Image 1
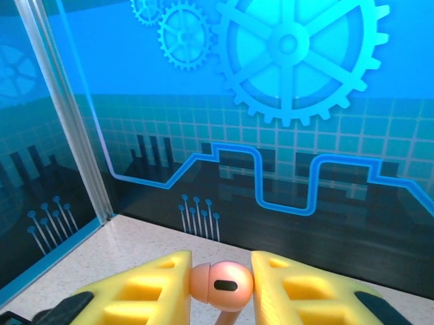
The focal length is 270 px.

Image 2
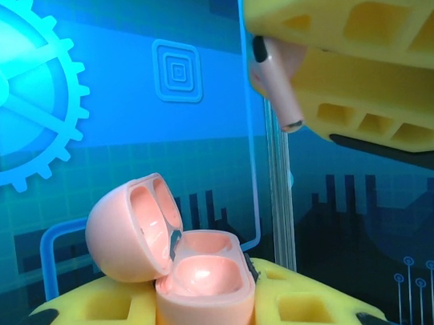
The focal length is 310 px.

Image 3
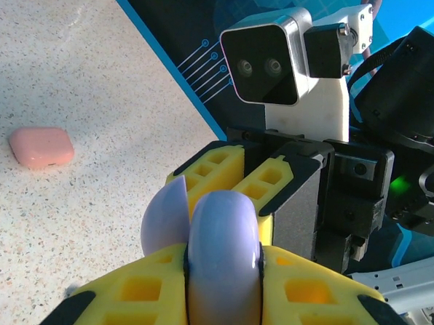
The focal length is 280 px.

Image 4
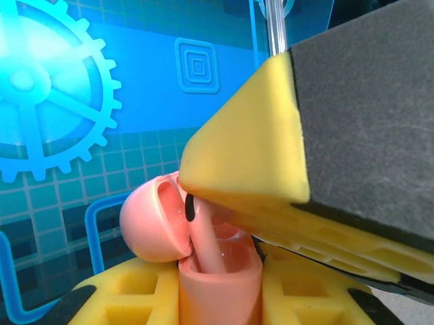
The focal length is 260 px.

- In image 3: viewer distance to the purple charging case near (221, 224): 7.4 cm
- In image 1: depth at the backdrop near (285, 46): 45.7 cm
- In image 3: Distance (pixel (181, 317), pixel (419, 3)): 68.6 cm
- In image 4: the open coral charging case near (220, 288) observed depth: 6.4 cm
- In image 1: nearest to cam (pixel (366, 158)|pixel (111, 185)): pixel (366, 158)
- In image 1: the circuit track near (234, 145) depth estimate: 58.8 cm
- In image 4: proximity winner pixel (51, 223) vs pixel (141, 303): pixel (141, 303)
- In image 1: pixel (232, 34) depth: 48.7 cm
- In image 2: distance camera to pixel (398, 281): 64.1 cm
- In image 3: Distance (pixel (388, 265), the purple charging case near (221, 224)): 83.0 cm
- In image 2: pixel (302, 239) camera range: 78.4 cm
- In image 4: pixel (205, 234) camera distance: 6.7 cm
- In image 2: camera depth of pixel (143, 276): 6.7 cm
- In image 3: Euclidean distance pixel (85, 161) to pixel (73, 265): 12.8 cm
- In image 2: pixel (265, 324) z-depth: 6.2 cm
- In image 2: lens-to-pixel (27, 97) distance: 41.5 cm
